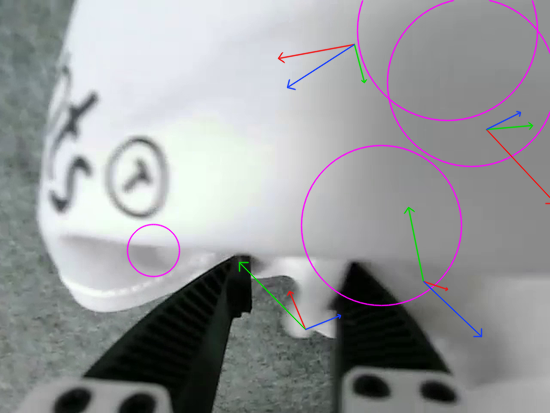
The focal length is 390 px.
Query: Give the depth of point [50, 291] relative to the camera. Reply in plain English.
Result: Looking through the camera, point [50, 291] is about 5.6 inches away.
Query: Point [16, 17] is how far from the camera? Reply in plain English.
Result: The depth of point [16, 17] is 3.6 inches.
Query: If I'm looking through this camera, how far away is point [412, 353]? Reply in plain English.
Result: The distance between the camera and point [412, 353] comes out to 3.5 inches.
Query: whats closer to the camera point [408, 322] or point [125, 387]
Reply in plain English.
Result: Between point [408, 322] and point [125, 387], the one closer to the camera is point [125, 387].
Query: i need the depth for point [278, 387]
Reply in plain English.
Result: Measured from the camera, point [278, 387] is 6.6 inches away.
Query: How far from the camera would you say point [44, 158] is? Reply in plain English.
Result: The range from the camera to point [44, 158] is 4.4 inches.
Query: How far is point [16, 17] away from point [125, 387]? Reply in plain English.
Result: From point [16, 17] to point [125, 387] it is 3.4 inches.
